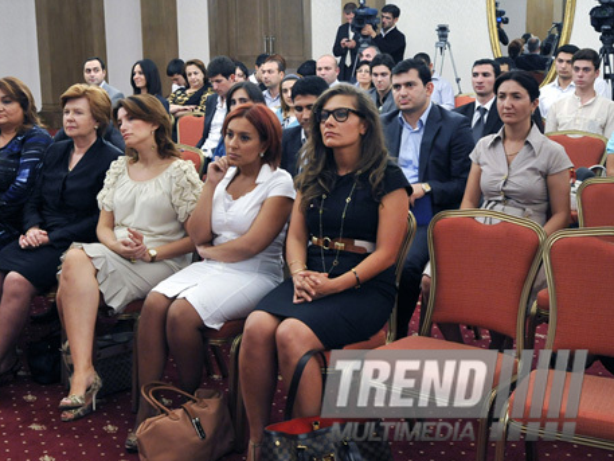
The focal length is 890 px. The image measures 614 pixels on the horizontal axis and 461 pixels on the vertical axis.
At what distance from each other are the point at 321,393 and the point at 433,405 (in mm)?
370

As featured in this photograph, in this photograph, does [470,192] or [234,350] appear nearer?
[234,350]

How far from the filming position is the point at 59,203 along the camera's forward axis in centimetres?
405

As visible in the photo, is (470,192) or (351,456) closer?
(351,456)

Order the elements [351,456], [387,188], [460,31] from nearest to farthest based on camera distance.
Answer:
[351,456], [387,188], [460,31]

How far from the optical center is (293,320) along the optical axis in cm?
291

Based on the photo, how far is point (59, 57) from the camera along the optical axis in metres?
12.4

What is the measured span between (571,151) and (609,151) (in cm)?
24

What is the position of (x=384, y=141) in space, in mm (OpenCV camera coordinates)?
(278, -316, 3183)

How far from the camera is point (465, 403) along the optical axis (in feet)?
8.90

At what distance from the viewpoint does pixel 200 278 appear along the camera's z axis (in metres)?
3.33

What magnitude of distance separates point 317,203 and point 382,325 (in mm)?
493

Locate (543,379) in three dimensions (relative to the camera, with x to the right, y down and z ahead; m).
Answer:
(0.70, 0.45, 2.66)

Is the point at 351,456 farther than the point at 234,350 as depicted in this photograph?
No

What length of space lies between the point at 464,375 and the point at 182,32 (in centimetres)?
1018

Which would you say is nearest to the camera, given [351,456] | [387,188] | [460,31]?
[351,456]

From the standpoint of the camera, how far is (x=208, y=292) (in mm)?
3236

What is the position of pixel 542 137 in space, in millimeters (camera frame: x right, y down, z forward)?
(980, -386, 3745)

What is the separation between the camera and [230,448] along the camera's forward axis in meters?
3.17

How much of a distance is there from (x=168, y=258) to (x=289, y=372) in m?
1.05

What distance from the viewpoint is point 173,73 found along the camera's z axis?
9.20 metres

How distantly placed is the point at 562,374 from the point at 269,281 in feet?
3.86

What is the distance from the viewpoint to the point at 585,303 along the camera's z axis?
9.24 ft
